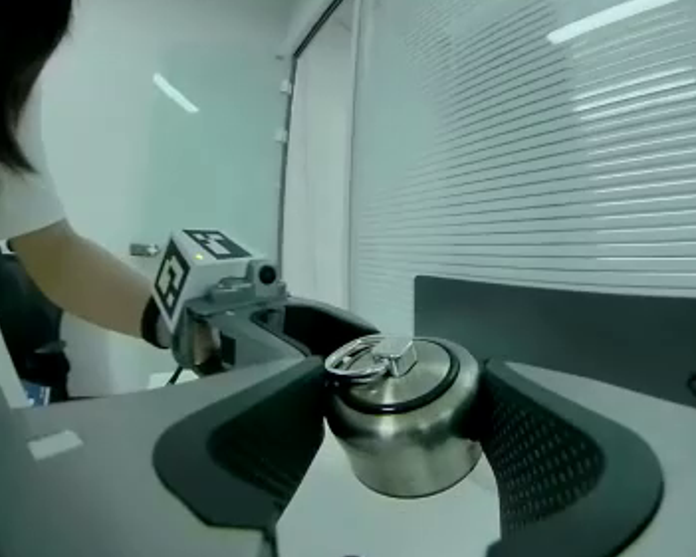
point <231, 94> distance from viewpoint	5.3 feet
depth to the steel lid at <399, 413>	0.3 feet
point <393, 197> or point <157, 16> farther away	point <157, 16>
